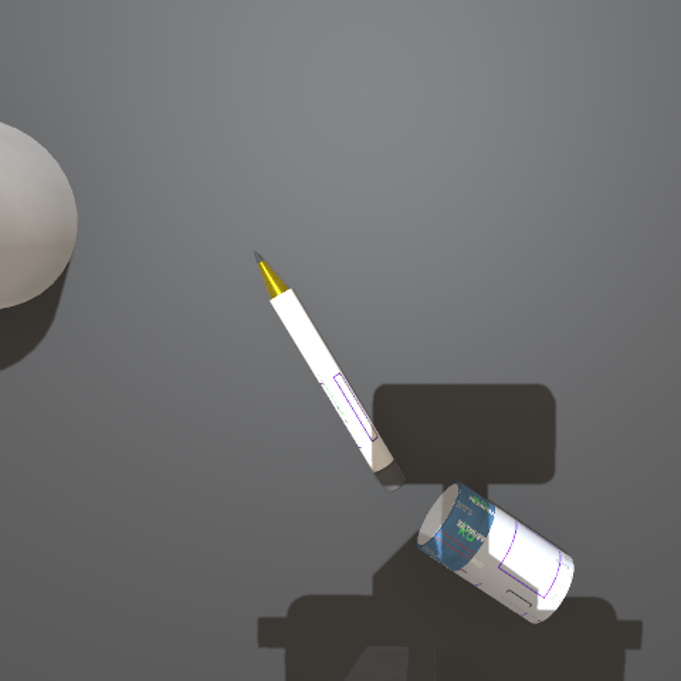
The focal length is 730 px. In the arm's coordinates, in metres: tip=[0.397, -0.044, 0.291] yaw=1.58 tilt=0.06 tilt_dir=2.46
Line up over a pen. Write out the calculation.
Pen: at (331, 379)
Going straight down, the gripper lands at: (410, 406)
Offset right in the picture ≈ -0.034 m
Offset up in the picture ≈ 0.013 m
Picture right, in the arm's axes = (cos(yaw), sin(yaw)) = (cos(1.58), sin(1.58)) = (-0.009, 1.000)
Picture up, in the arm's axes = (-sin(yaw), cos(yaw)) = (-1.000, -0.009)
Move = offset right × picture right + offset up × picture up = -0.034 × (-0.009, 1.000) + 0.013 × (-1.000, -0.009) = (-0.013, -0.034) m
Goal = tip + move = (0.397, -0.044) + (-0.013, -0.034) = (0.384, -0.078) m
Length of the move = √((-0.013)² + (-0.034)²) = 0.036 m
Lined up already (within 0.02 m)? 0.036 ≥ 0.02, so no
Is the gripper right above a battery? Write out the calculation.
Battery: at (495, 552)
Going straight down, the gripper lands at: (410, 406)
Offset right in the picture ≈ 0.036 m
Offset up in the picture ≈ -0.053 m
Picture right, in the arm's axes = (cos(yaw), sin(yaw)) = (cos(1.58), sin(1.58)) = (-0.009, 1.000)
Picture up, in the arm's axes = (-sin(yaw), cos(yaw)) = (-1.000, -0.009)
Move = offset right × picture right + offset up × picture up = 0.036 × (-0.009, 1.000) + (-0.053) × (-1.000, -0.009) = (0.053, 0.036) m
Goal = tip + move = (0.397, -0.044) + (0.053, 0.036) = (0.450, -0.008) m
Length of the move = √(0.053² + 0.036²) = 0.064 m
Lined up (within 0.02 m)? 0.064 ≥ 0.02, so no
